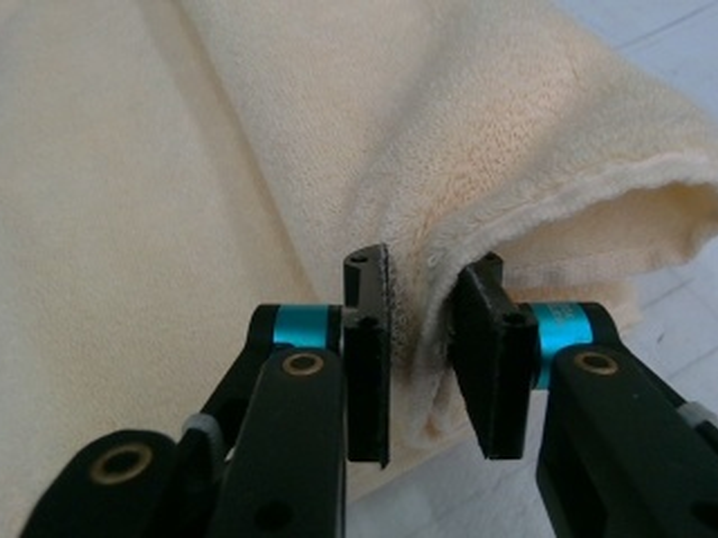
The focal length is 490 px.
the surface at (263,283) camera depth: 17 centimetres
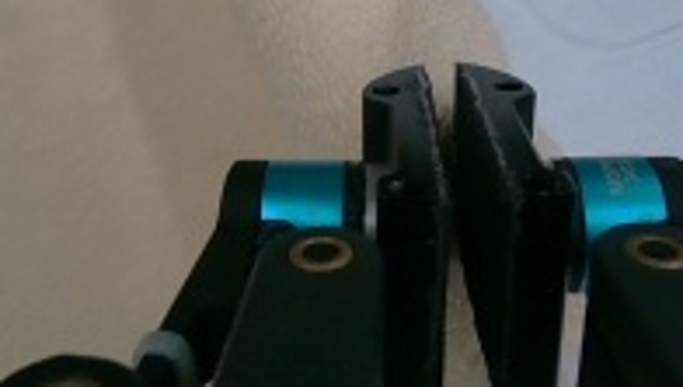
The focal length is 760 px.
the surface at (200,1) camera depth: 28 centimetres
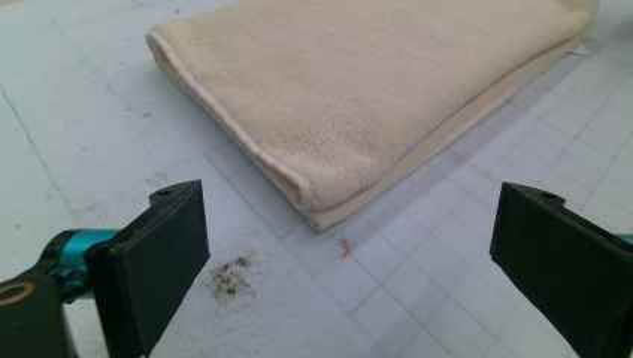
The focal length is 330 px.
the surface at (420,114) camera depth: 18 centimetres
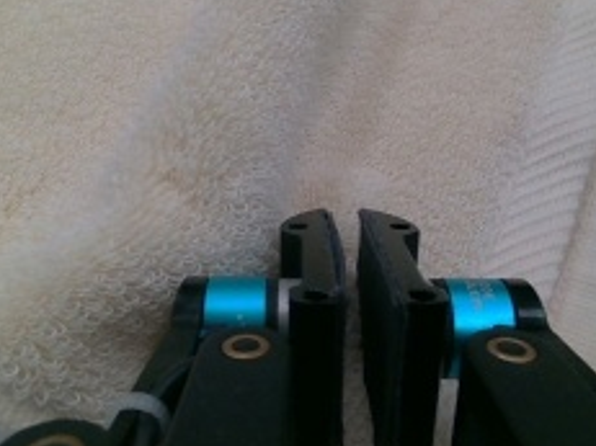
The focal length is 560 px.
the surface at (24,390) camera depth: 8 centimetres
